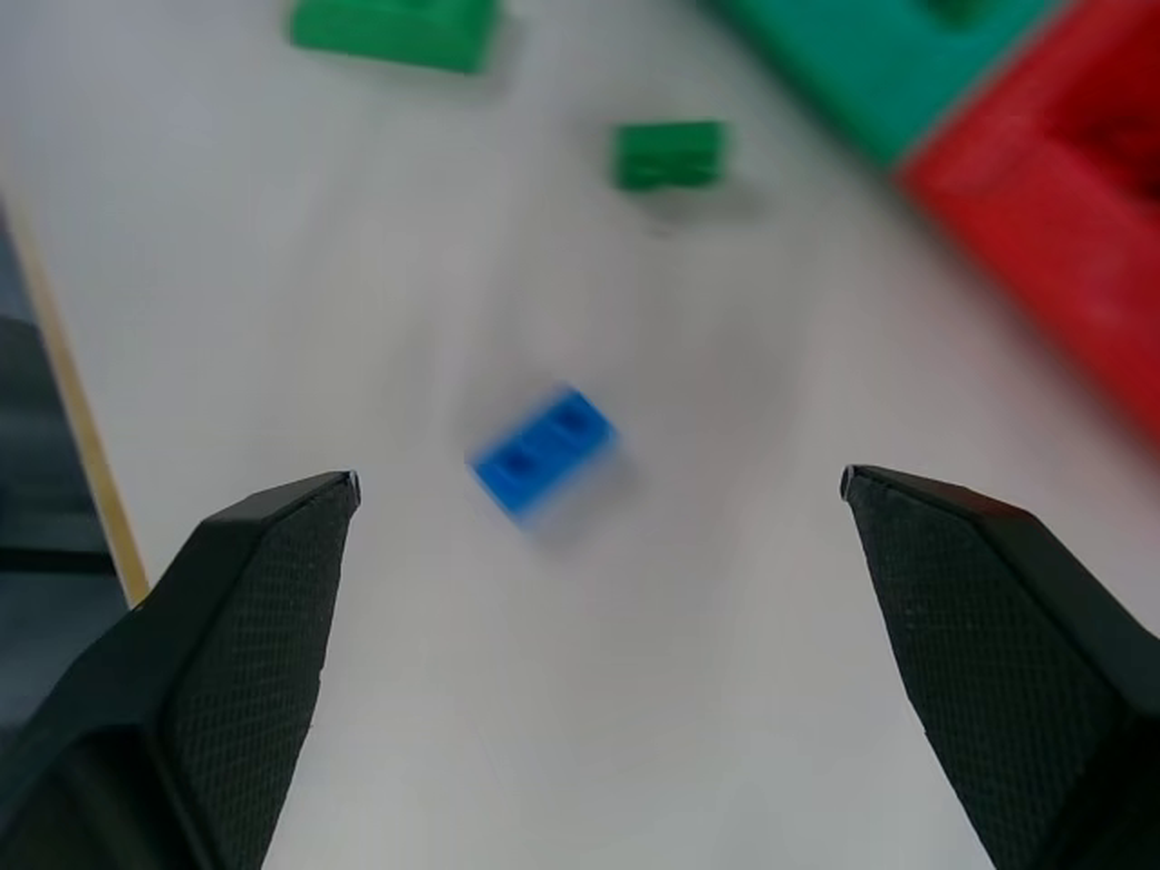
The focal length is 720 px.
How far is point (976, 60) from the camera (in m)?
0.161
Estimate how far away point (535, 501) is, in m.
0.163
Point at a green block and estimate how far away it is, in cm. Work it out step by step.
Position in the image: (444, 35)
Opposite edges: (290, 36), (490, 36)
Span in the image = 490 − 290 = 200 px
Physical span ≈ 6.4 cm
Distance = focal length × physical span ÷ span in the image = 720 × 6.4 ÷ 200 = 23.0 cm
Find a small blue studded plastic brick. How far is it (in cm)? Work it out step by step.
Position in the image: (570, 434)
Opposite edges: (491, 492), (596, 412)
Span in the image = √((596 − 491)² + (492 − 412)²) = 132 px
Physical span ≈ 3.1 cm
Distance = focal length × physical span ÷ span in the image = 720 × 3.1 ÷ 132 = 16.9 cm
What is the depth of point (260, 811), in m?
0.070
